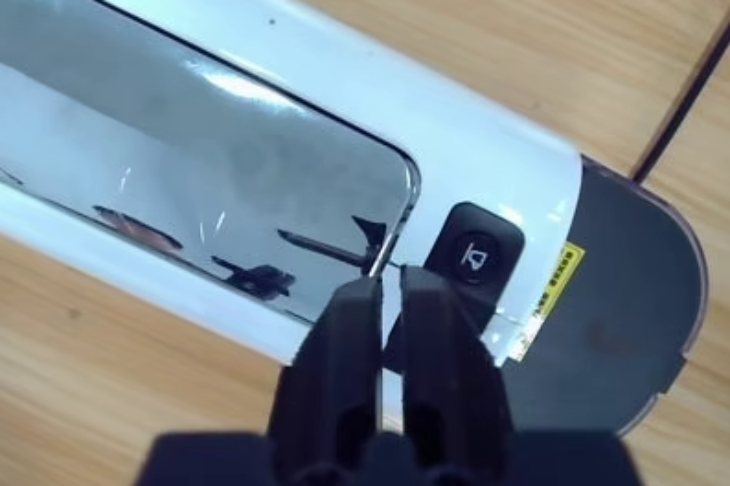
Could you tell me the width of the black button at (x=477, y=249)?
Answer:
0.011 m
